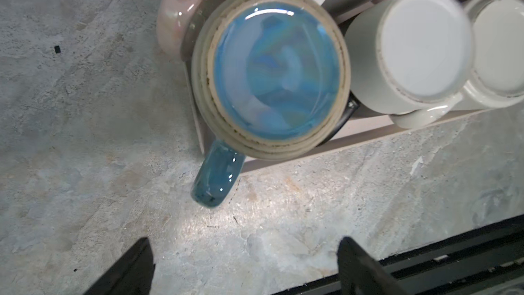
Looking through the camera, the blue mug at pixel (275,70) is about 11.4 centimeters away.
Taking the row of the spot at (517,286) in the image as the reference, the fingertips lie above it.
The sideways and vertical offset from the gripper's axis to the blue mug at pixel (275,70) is 1.7 centimeters right and 5.5 centimeters up.
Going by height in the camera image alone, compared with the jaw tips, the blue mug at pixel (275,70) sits higher.
